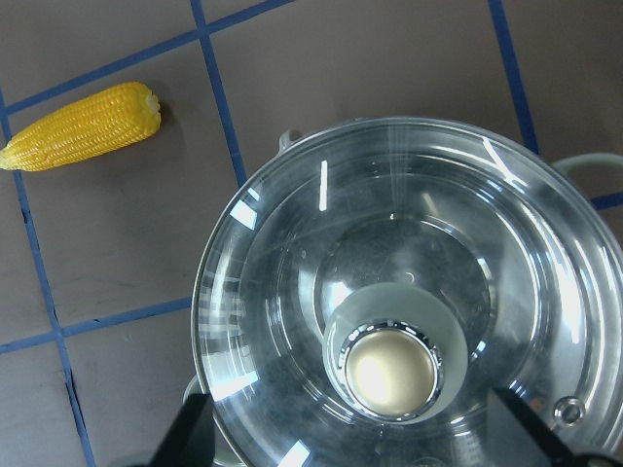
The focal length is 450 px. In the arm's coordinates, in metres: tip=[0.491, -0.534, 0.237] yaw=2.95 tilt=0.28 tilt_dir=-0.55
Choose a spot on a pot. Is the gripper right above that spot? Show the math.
Pot: at (405, 267)
Going straight down, the gripper lands at: (362, 371)
Offset right in the image ≈ 0.009 m
Offset up in the image ≈ 0.033 m
Image right, in the arm's axes = (cos(yaw), sin(yaw)) = (cos(2.95), sin(2.95)) = (-0.982, 0.190)
Image up, in the arm's axes = (-sin(yaw), cos(yaw)) = (-0.190, -0.982)
Move = offset right × image right + offset up × image up = 0.009 × (-0.982, 0.190) + 0.033 × (-0.190, -0.982) = (-0.015, -0.031) m
Target = tip + move = (0.491, -0.534) + (-0.015, -0.031) = (0.476, -0.565) m
Length of the move = √((-0.015)² + (-0.031)²) = 0.034 m
Lined up (within 0.02 m)? 0.034 ≥ 0.02, so no
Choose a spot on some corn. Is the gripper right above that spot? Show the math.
Corn: at (120, 116)
Going straight down, the gripper lands at: (362, 371)
Offset right in the image ≈ -0.228 m
Offset up in the image ≈ 0.162 m
Image right, in the arm's axes = (cos(yaw), sin(yaw)) = (cos(2.95), sin(2.95)) = (-0.982, 0.190)
Image up, in the arm's axes = (-sin(yaw), cos(yaw)) = (-0.190, -0.982)
Move = offset right × image right + offset up × image up = -0.228 × (-0.982, 0.190) + 0.162 × (-0.190, -0.982) = (0.193, -0.202) m
Target = tip + move = (0.491, -0.534) + (0.193, -0.202) = (0.684, -0.736) m
Length of the move = √(0.193² + (-0.202)²) = 0.279 m
Lined up (within 0.02 m)? 0.279 ≥ 0.02, so no
